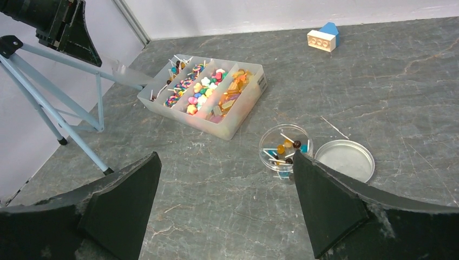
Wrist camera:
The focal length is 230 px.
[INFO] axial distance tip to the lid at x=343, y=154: 127 mm
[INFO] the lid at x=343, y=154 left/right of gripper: right
